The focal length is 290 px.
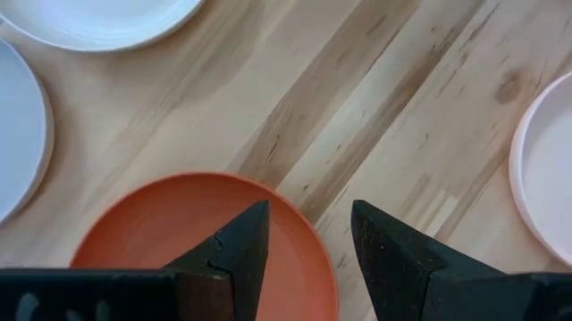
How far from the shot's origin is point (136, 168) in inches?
9.41

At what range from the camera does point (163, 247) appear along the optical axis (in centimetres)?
23.4

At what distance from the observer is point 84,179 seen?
236mm

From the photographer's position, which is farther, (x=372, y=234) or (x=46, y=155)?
(x=46, y=155)

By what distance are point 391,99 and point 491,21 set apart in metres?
0.120

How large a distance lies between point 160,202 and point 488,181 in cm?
27.8

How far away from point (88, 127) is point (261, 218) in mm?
224

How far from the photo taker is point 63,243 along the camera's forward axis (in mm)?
232

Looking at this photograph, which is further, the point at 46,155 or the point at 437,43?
the point at 437,43

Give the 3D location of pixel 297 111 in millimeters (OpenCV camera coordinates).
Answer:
(8, -45, 248)

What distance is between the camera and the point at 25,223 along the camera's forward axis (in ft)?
0.760

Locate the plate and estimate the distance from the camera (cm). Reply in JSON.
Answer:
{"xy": [179, 222], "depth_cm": 23.3}

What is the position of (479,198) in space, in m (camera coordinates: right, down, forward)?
(0.168, 0.031, 0.252)

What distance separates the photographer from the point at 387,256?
76mm

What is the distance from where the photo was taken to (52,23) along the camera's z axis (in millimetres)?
232

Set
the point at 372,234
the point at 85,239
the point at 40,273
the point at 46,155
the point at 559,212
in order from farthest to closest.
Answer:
the point at 559,212 → the point at 46,155 → the point at 85,239 → the point at 372,234 → the point at 40,273

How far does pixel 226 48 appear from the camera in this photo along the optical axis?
9.78 inches

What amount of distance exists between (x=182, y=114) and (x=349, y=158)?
5.74 inches
